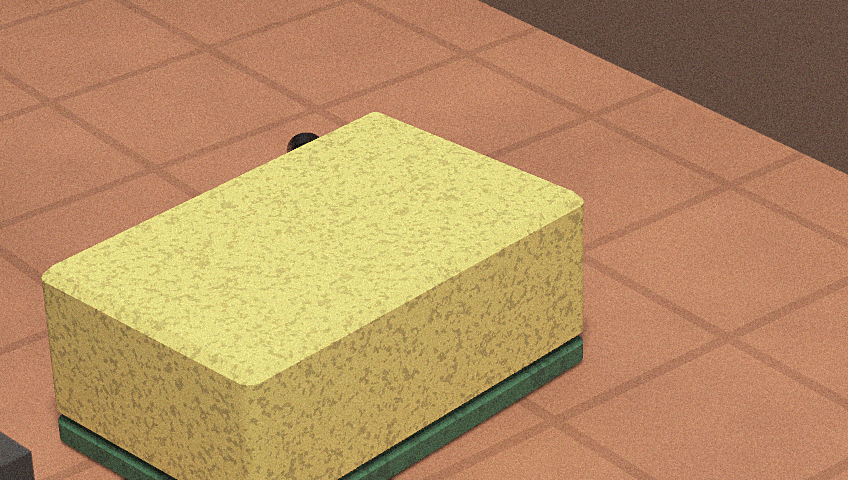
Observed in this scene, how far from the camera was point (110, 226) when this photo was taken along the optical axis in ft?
1.95

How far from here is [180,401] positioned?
47.7 cm

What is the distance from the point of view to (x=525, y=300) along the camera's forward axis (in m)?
0.51

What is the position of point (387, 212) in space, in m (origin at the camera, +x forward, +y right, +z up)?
(0.512, -0.007, 0.006)

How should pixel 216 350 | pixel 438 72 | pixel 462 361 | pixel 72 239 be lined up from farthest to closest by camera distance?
1. pixel 438 72
2. pixel 72 239
3. pixel 462 361
4. pixel 216 350

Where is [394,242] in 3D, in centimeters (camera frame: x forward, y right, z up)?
(50.2, -0.6, 0.0)

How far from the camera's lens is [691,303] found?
0.56m

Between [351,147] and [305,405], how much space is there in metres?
0.08

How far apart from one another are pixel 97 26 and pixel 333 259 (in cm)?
22.0

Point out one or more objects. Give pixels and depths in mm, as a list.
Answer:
- sponge (319, 313): 478 mm

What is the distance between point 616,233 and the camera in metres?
0.58

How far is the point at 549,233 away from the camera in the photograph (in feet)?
1.68

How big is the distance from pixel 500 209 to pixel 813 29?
1.279ft

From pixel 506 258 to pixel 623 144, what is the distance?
0.13 meters

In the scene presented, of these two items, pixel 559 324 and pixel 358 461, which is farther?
pixel 559 324

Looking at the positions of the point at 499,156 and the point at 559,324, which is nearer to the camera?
the point at 559,324

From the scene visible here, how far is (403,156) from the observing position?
53.4 cm

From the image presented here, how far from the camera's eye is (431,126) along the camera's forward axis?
63.6cm
